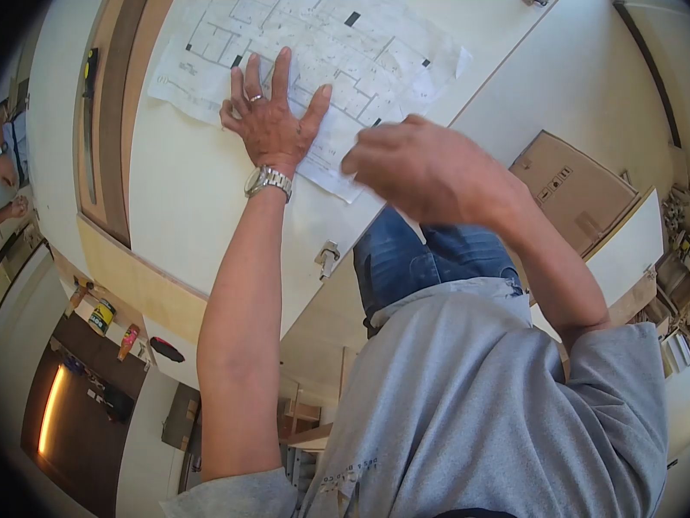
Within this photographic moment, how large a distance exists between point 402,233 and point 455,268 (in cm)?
19.4

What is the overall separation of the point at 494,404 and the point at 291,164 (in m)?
0.367

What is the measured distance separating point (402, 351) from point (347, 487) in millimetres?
173

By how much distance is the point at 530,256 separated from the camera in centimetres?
20.1

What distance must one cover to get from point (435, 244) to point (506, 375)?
40.7cm

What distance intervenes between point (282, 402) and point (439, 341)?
4.412 meters

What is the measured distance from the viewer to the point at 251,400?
0.643ft

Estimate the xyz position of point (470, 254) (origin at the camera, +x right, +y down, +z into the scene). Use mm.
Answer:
(259, -9, 507)

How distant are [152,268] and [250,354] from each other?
1.826ft

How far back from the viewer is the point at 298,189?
414 mm

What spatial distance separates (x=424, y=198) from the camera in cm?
19.4

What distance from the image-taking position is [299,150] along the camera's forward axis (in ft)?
1.104

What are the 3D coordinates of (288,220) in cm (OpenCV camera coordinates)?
(-9.8, -6.7, 45.0)

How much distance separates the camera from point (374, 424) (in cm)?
20.6

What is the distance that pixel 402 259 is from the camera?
560 mm

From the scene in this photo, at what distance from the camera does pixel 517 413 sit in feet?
0.525

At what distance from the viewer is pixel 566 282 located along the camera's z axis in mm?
201

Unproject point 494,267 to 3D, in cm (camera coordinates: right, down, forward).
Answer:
(29.3, 1.7, 46.4)
